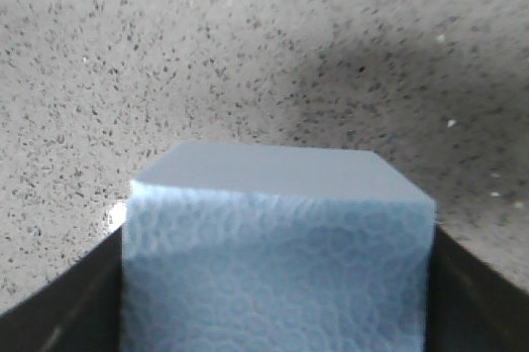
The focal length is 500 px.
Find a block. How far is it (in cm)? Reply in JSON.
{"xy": [283, 255], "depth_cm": 9.1}
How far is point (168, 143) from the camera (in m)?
0.22
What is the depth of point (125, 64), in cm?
22.5
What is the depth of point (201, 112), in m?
0.22
